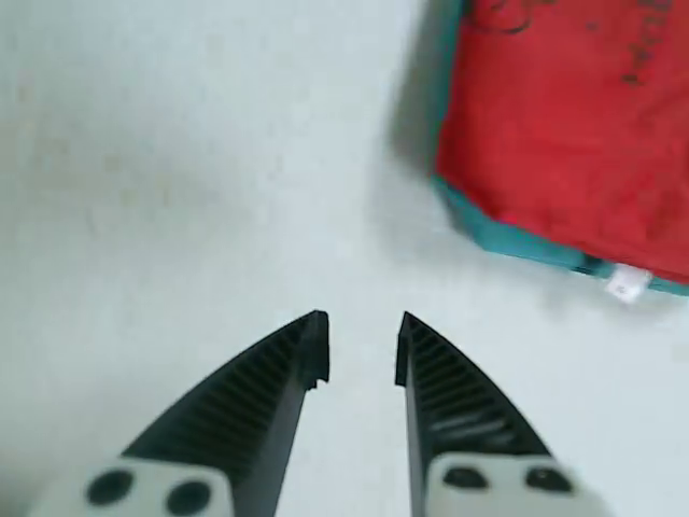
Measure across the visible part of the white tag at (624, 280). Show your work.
True size ≈ 1.9 cm
Endpoints: (611, 274), (644, 291)
Size in pixels = √((644 - 611)² + (291 - 274)²) = 37 px
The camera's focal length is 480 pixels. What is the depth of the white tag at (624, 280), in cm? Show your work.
Distance from the camera = focal length · true size / size in pixels = 480 · 1.9 / 37 = 24.6 cm
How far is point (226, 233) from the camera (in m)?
0.220
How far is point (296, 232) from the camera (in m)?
0.225
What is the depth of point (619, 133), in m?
0.212
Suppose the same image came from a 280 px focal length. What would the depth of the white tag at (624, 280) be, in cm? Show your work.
Distance from the camera = focal length · true size / size in pixels = 280 · 1.9 / 37 = 14.4 cm
